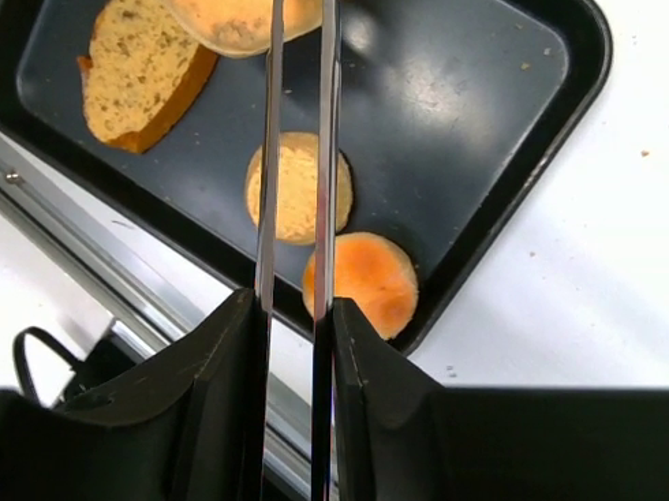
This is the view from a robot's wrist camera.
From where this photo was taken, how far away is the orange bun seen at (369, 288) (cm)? Depth: 30.4 centimeters.
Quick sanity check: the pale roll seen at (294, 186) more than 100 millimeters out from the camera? yes
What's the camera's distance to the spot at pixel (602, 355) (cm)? Looks like 32.3 centimeters.
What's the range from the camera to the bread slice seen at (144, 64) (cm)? The camera is 31.9 centimeters from the bread slice seen at (144, 64).
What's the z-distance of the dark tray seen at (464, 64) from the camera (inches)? 12.1 inches from the camera.
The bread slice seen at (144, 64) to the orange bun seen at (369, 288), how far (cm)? About 19.1 centimeters apart.
